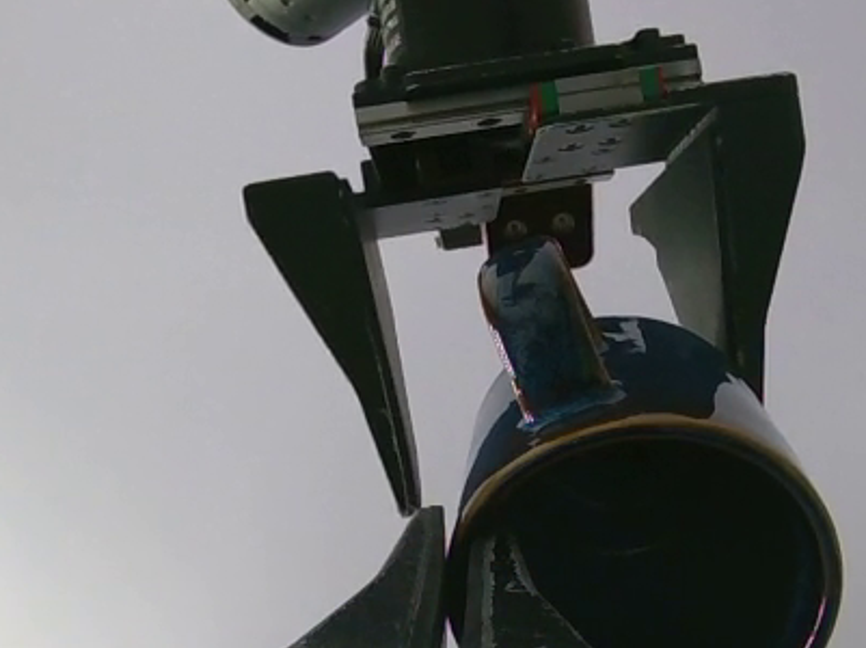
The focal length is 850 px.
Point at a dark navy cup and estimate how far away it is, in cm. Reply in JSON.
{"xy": [664, 515], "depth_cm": 16.4}
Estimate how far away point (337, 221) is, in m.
0.19
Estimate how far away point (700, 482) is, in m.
0.16
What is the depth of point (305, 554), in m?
0.66
